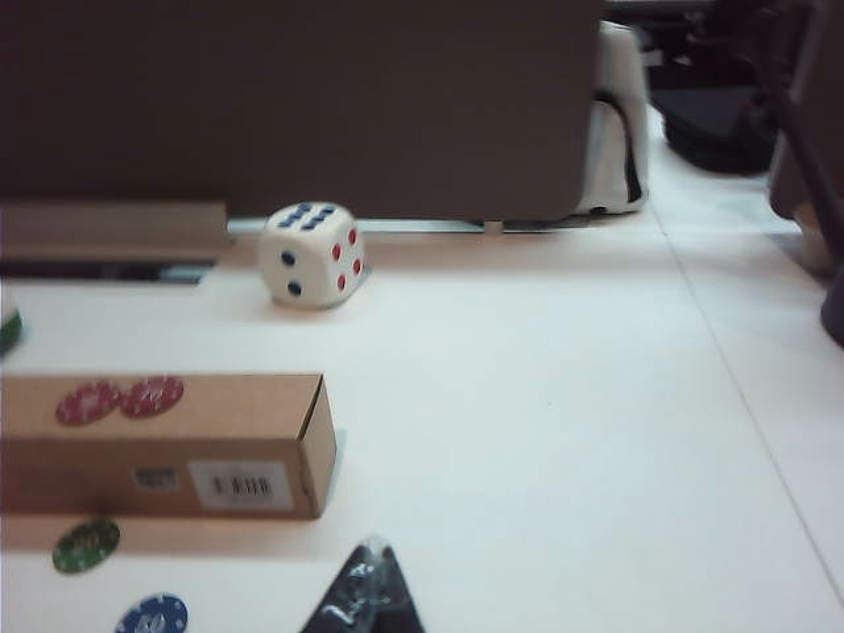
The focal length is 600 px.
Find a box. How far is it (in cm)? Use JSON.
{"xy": [160, 455], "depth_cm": 36.6}
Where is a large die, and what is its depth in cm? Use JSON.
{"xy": [313, 255], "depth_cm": 56.7}
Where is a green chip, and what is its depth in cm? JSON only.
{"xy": [86, 543], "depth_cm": 37.8}
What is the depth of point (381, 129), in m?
0.672
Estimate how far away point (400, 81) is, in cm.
64.1
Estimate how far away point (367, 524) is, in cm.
37.9
